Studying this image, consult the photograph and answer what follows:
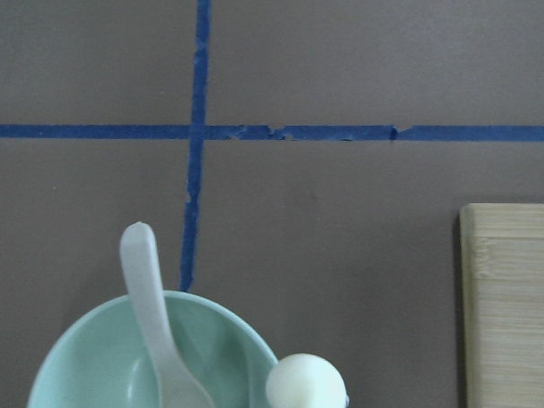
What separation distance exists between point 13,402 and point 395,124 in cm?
30.4

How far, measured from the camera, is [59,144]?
0.949ft

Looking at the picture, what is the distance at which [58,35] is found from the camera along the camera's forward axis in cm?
30.3

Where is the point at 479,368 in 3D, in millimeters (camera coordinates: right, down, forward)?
(112, 89, 222)

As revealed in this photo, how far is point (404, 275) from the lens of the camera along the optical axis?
0.807 ft

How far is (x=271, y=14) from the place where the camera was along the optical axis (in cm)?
28.2

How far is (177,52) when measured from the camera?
0.288 metres

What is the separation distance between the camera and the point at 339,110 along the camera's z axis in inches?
10.47

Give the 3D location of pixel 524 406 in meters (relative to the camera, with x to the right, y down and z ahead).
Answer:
(0.132, 0.106, 0.213)

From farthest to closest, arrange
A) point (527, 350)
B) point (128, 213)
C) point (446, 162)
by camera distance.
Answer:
point (128, 213) > point (446, 162) > point (527, 350)

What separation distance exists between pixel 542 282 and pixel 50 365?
0.858 feet

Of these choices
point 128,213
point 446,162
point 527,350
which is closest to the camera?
point 527,350

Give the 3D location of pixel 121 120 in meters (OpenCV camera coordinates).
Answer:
(-0.104, -0.058, 0.285)

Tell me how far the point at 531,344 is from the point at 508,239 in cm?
5.6

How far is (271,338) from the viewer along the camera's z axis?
0.823 ft

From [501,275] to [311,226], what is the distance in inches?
4.29

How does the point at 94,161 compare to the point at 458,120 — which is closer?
the point at 458,120

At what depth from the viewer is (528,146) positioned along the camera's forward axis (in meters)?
0.247

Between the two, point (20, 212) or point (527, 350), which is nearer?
point (527, 350)

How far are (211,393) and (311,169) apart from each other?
0.147 meters

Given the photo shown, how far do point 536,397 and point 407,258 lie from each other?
0.314 feet

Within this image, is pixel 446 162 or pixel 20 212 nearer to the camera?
pixel 446 162

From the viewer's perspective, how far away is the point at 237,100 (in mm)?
276
